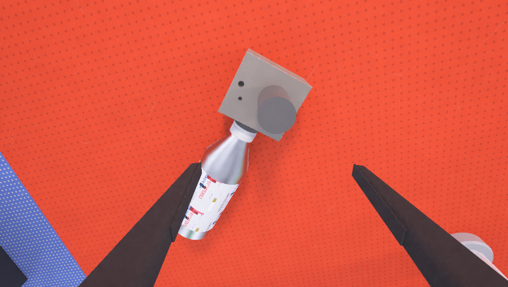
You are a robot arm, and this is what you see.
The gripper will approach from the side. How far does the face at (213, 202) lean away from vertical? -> 73 deg
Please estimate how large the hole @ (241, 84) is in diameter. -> 0.6 centimeters
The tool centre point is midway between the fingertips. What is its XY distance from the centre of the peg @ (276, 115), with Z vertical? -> 1.0 centimeters
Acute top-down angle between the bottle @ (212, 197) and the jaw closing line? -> 62 deg
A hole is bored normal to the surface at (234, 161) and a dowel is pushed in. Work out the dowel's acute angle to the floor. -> 60 deg
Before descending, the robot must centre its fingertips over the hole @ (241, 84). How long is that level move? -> 2.7 centimeters
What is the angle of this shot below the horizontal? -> 66 deg
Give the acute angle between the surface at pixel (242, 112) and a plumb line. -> 90 deg
